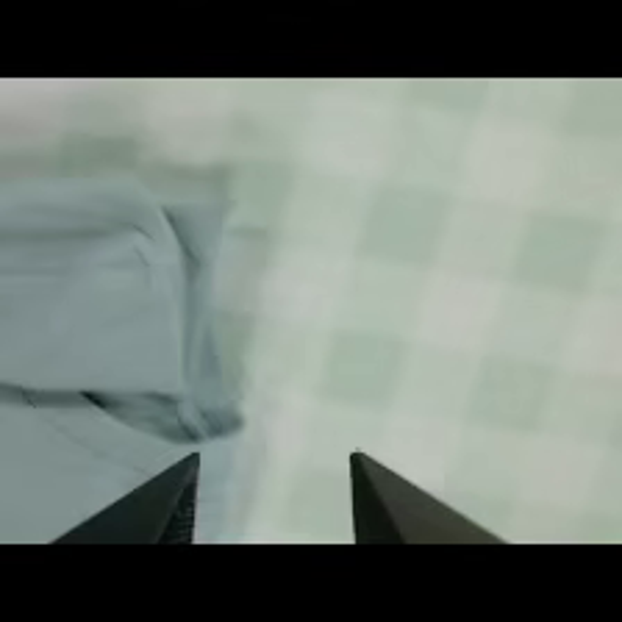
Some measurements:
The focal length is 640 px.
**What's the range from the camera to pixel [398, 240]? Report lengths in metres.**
0.328 m

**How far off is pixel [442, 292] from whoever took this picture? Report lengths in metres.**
0.330 m

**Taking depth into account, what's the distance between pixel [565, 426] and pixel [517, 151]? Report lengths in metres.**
0.146 m

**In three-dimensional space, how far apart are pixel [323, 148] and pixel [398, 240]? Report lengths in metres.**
0.060 m

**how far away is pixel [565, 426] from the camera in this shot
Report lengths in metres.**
0.340 m

